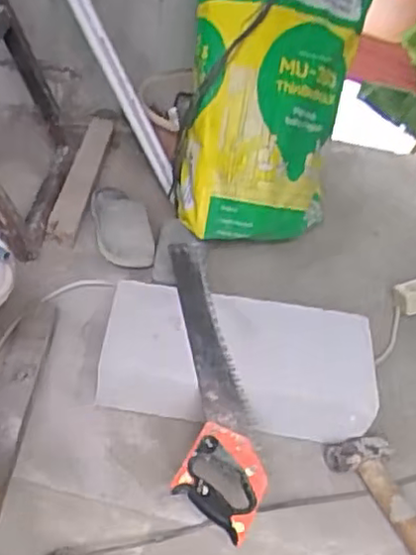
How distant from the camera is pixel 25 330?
106.4 cm

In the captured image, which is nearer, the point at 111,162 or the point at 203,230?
the point at 203,230

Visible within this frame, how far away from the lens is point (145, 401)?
102.9cm

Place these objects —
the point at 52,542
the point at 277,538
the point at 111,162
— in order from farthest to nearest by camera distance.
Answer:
the point at 111,162, the point at 52,542, the point at 277,538

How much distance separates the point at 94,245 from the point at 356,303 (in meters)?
0.518

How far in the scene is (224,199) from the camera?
4.253 feet

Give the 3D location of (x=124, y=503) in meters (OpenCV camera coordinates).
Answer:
(-0.119, 0.326, 0.909)

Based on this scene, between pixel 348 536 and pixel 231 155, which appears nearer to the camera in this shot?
pixel 348 536

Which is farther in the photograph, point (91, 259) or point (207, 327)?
point (91, 259)

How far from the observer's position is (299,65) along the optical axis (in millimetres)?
1282

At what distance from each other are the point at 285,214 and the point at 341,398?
47.4 centimetres

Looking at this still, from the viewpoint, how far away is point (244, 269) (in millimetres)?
1367

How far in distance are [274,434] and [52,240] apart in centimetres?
59.8

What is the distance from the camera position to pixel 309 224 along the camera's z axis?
1.401 meters

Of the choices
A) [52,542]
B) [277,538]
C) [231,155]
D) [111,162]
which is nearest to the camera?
[277,538]

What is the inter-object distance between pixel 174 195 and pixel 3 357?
1.753ft

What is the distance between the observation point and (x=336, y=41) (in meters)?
1.288

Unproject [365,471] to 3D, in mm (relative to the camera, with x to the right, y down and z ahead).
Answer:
(230, 287, 983)

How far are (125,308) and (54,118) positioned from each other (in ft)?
2.004

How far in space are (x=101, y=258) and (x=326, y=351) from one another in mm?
499

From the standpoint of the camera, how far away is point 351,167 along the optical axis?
1658 mm

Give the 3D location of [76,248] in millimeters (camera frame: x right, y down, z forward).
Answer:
(-264, -57, 1313)

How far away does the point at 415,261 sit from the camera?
4.309 feet
